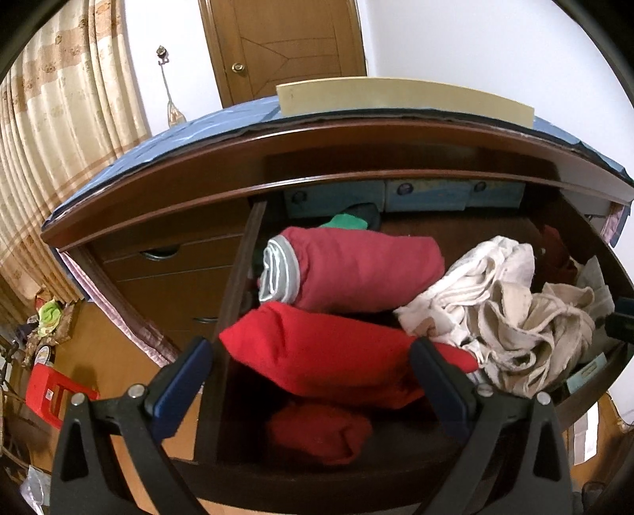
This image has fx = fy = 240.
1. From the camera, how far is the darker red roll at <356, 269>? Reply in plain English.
The depth is 16.5 centimeters.
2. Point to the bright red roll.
<328, 353>
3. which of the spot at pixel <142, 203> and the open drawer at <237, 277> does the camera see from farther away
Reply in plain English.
It would be the spot at pixel <142, 203>.
